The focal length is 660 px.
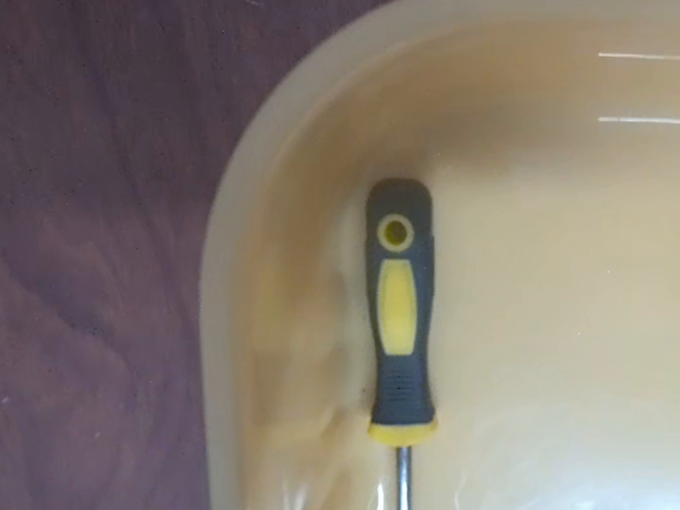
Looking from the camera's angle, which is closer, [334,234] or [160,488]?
[334,234]

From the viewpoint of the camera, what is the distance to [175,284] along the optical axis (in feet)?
0.63

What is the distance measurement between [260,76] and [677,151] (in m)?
0.11

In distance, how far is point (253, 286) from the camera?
125mm

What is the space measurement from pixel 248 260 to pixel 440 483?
0.309ft

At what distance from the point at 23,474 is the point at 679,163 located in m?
0.19

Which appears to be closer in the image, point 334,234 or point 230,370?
point 230,370

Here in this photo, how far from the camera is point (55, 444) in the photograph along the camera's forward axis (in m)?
0.20

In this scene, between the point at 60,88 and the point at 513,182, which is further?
the point at 60,88

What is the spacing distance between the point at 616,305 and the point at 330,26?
0.10 metres

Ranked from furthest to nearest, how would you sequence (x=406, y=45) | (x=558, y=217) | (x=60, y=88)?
(x=60, y=88) → (x=558, y=217) → (x=406, y=45)

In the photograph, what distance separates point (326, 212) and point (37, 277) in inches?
3.15

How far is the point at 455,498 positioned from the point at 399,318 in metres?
0.05

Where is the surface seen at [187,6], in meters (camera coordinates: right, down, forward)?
(-0.034, -0.057, 0.179)

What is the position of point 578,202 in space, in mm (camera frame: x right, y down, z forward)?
(61, -13, 163)

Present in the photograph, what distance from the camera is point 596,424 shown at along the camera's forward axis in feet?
0.56

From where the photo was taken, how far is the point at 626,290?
0.16m

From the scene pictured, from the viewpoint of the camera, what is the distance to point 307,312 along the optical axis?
15.8 centimetres

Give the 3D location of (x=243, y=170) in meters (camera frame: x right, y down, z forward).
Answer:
(-0.013, -0.012, 0.113)

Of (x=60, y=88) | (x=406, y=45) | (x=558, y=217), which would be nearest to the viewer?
(x=406, y=45)

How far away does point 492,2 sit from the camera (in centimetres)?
10.4

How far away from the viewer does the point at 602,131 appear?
158 mm

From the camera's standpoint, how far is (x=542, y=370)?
0.561 feet
